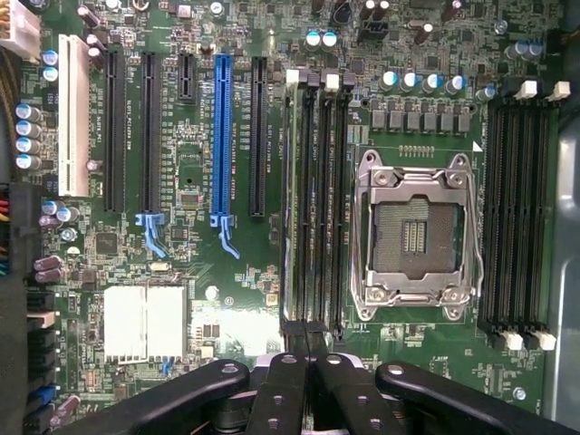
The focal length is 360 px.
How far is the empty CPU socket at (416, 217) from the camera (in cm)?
21.7
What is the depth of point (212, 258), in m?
0.212
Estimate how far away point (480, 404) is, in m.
0.084
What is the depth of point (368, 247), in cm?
21.2
